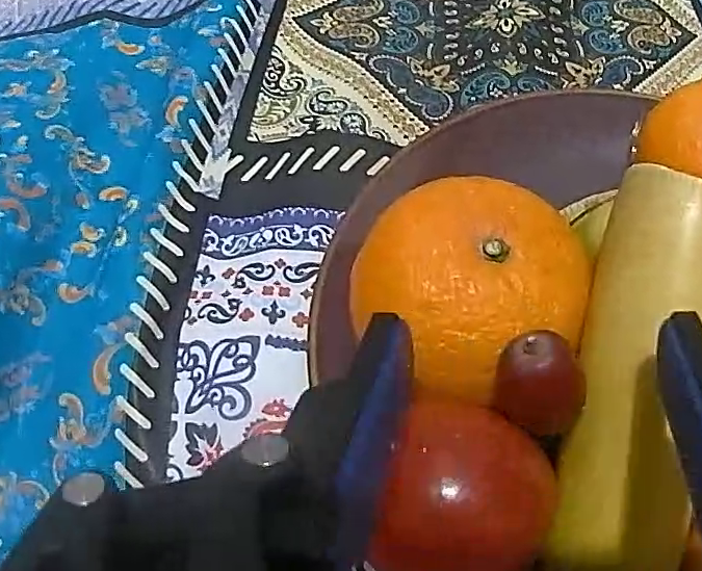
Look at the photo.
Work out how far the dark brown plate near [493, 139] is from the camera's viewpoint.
The dark brown plate near [493, 139] sits about 0.220 meters away.
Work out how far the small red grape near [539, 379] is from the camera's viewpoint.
The small red grape near [539, 379] sits about 0.131 meters away.
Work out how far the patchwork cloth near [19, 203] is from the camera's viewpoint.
The patchwork cloth near [19, 203] sits about 0.218 meters away.
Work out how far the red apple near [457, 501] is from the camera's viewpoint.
The red apple near [457, 501] sits about 0.124 meters away.
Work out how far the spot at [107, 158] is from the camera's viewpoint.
The spot at [107, 158] sits about 0.249 meters away.
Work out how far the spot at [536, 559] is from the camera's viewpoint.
The spot at [536, 559] sits about 0.137 meters away.
